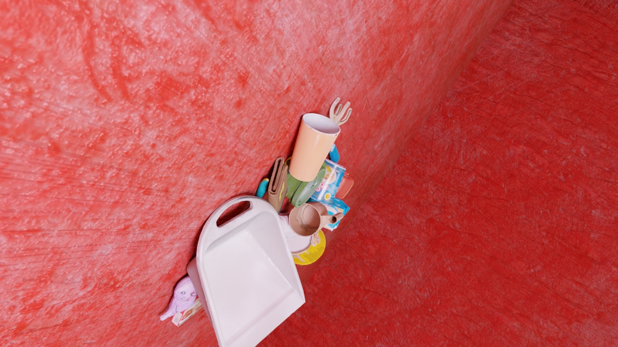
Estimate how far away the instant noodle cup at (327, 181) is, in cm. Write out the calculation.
Edge pixels: (336, 162), (321, 201)
Real size ≈ 11.4 cm
Apparent size = √((336 - 321)² + (201 - 162)²) = 42 px
Focal length ≈ 440 px
Distance from the camera = focal length · real size / apparent size = 440 · 11.4 / 42 = 119.4 cm
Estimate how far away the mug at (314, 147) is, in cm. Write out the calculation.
Edge pixels: (322, 115), (304, 181)
Real size ≈ 13.7 cm
Apparent size = √((322 - 304)² + (181 - 115)²) = 68 px
Distance from the camera = focal length · real size / apparent size = 440 · 13.7 / 68 = 88.6 cm
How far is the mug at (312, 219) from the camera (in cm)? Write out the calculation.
Edge pixels: (297, 234), (341, 212)
Real size ≈ 12.6 cm
Apparent size = √((341 - 297)² + (234 - 212)²) = 49 px
Distance from the camera = focal length · real size / apparent size = 440 · 12.6 / 49 = 113.1 cm
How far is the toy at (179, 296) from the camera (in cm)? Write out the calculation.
Edge pixels: (186, 276), (164, 319)
Real size ≈ 9.6 cm
Apparent size = √((186 - 164)² + (319 - 276)²) = 48 px
Distance from the camera = focal length · real size / apparent size = 440 · 9.6 / 48 = 88.0 cm
